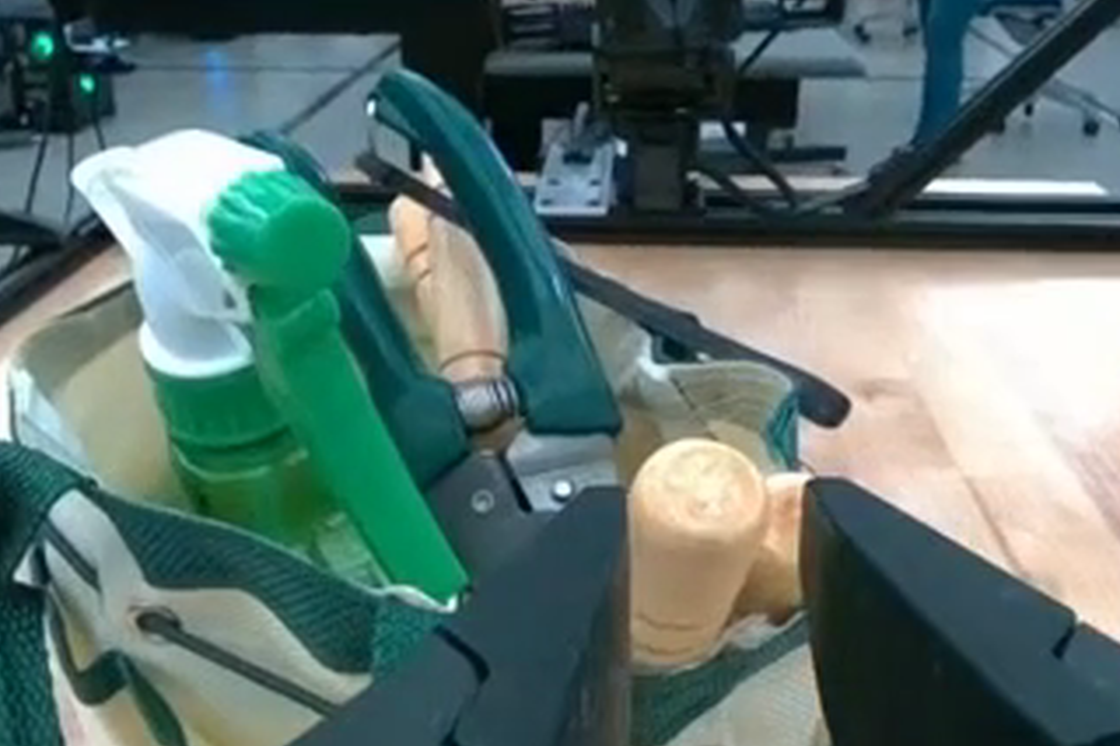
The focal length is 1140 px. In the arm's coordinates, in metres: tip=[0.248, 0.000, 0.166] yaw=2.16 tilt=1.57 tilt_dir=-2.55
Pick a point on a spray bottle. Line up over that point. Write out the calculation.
Spray bottle: at (302, 383)
Spot straight below the gripper: below the image
Gap right in the image ≈ -0.057 m
Gap up in the image ≈ 0.064 m
Image right, in the arm's axes = (cos(yaw), sin(yaw)) = (cos(2.16), sin(2.16)) = (-0.556, 0.831)
Image up, in the arm's axes = (-sin(yaw), cos(yaw)) = (-0.831, -0.556)
Move = gap right * image right + gap up * image up = -0.057 * (-0.556, 0.831) + 0.064 * (-0.831, -0.556) = (-0.021, -0.083) m
New position = tip + move = (0.248, 0.000) + (-0.021, -0.083) = (0.227, -0.083) m
Distance to move = sqrt((-0.021)^2 + (-0.083)^2) = 0.086 m
Lined up already (within 0.02 m)? 0.086 >= 0.02, so no
